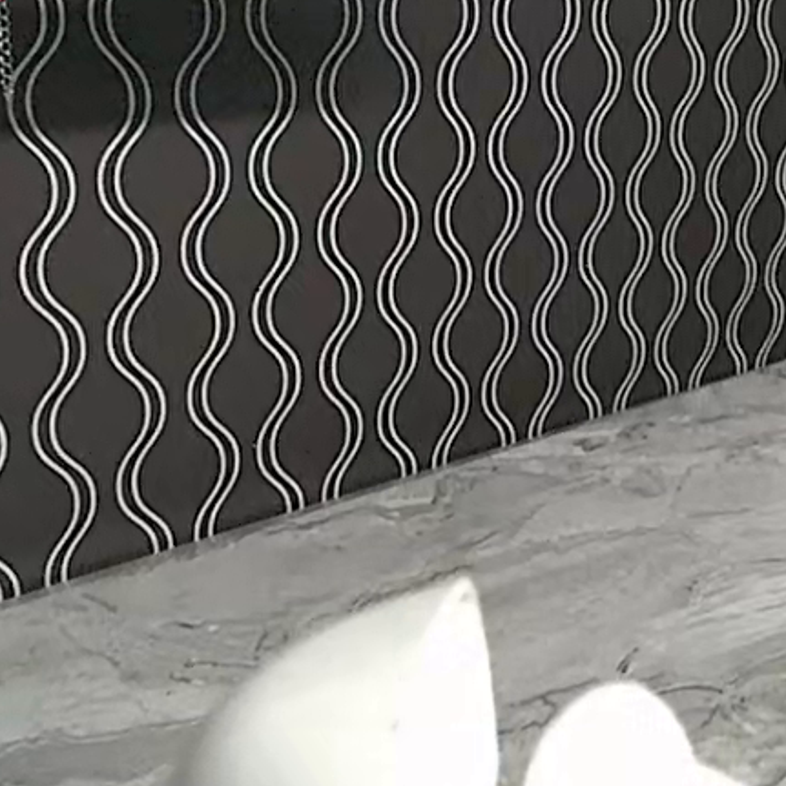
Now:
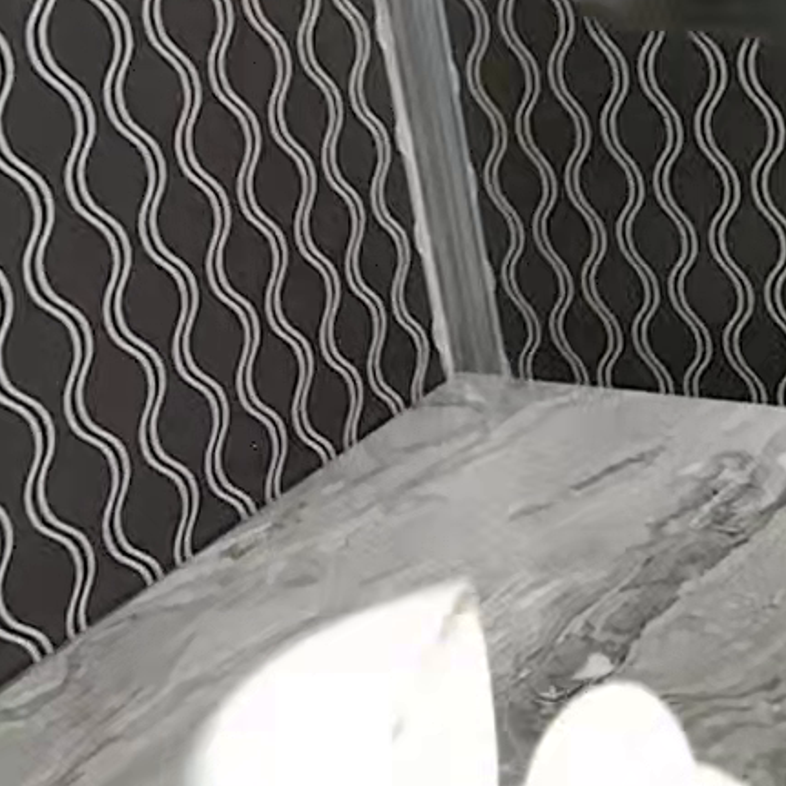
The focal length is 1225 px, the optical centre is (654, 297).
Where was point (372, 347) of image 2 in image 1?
[738, 303]
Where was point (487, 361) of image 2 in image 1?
out of view
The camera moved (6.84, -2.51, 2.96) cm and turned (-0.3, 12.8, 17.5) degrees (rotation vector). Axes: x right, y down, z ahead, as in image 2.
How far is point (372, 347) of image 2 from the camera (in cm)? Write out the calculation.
In image 1: (738, 303)
Lens distortion: small
Corrected for the turn = (738, 303) rotated by (0.3, -12.8, -17.5) degrees = (464, 313)
Shift in x = 464 - 372 = 92 px
Pixels from centre = 464 - 654 = -190 px
Depth = (focal length * move right - pixels from centre * move ahead) / shift = (1225 * 6.84 - (-190) * 2.96) / 92 = (8379 - (-562.4)) / 92 = 8941.4 / 92 = 97.2 cm
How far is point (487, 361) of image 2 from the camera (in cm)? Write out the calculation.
In image 1: out of view, so can't triangulate
Estimated depth ≈ 105.6 cm
